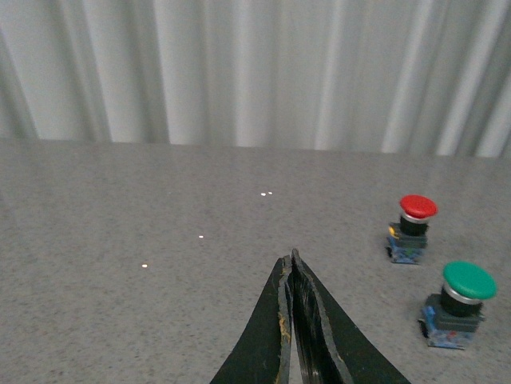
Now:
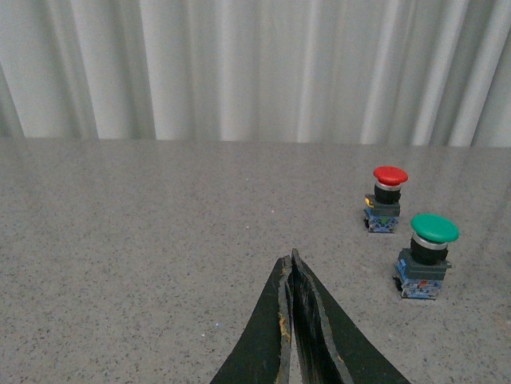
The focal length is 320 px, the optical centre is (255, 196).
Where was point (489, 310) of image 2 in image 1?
out of view
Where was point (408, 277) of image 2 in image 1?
[436, 327]
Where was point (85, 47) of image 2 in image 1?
[99, 50]
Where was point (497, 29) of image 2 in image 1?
out of view
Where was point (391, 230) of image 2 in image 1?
[416, 262]
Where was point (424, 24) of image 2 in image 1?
[457, 27]
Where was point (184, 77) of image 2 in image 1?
[199, 80]
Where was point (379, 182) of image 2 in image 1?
[406, 213]
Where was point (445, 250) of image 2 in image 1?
[478, 304]
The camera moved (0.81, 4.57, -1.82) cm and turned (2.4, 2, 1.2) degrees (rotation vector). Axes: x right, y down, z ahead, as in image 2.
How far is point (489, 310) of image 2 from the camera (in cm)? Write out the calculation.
Match in image 1: out of view, so can't triangulate
Depth ≈ 28.4 cm
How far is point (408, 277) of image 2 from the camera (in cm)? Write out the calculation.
Match in image 1: (436, 327)
Lens distortion: small
Corrected for the turn = (436, 327) rotated by (-2.4, -2, -1.2) degrees = (427, 337)
Shift in y = 337 - 277 = 60 px
Pixels from centre = 337 - 196 = 141 px
Depth = (focal length · move down - pixels from centre · move ahead) / shift = (320 · 4.57 - 141 · (-1.82)) / 60 = (1462.4 - (-256.62)) / 60 = 1719.02 / 60 = 28.7 cm
